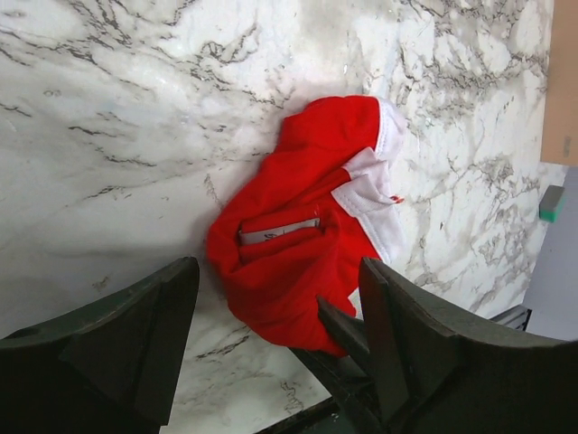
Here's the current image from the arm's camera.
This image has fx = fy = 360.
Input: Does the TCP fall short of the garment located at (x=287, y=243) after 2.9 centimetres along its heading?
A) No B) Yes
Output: A
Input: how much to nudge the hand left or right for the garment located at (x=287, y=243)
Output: Right by 0.5 centimetres
